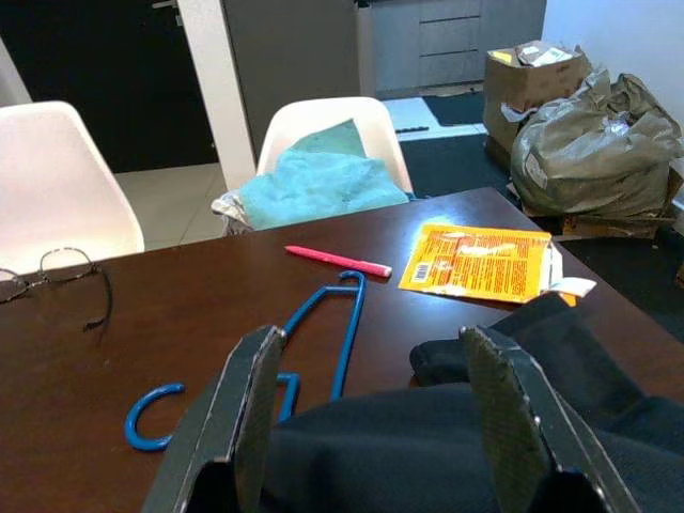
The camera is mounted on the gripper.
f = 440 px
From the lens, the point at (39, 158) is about 101.2 cm away.
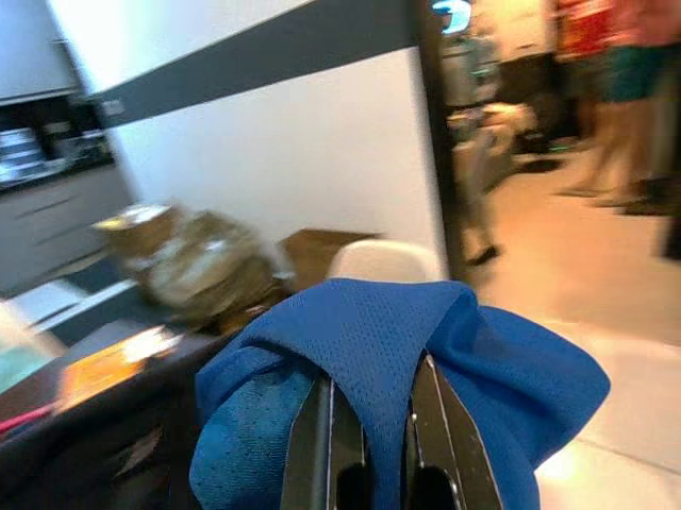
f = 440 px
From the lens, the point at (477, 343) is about 11.9 cm away.
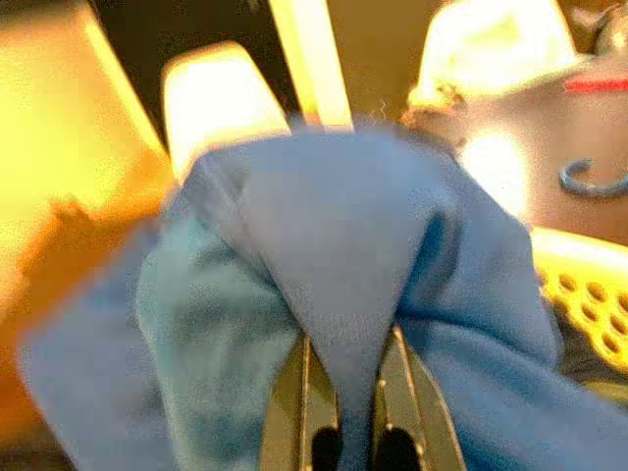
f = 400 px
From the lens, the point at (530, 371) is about 10.2 cm away.
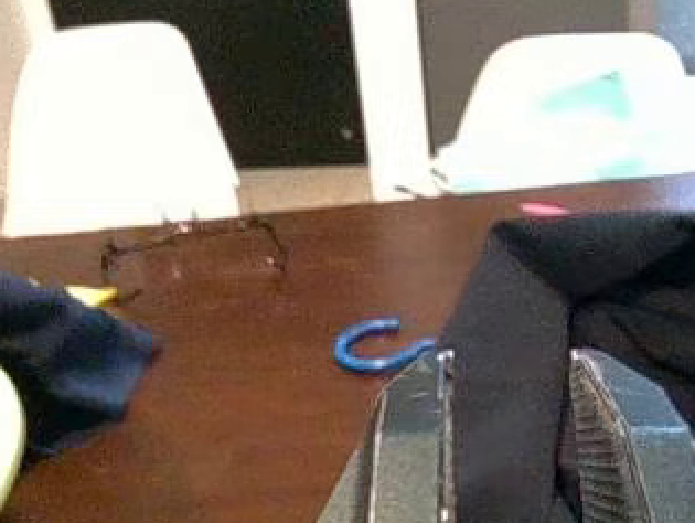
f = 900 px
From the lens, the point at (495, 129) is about 101.8 cm away.
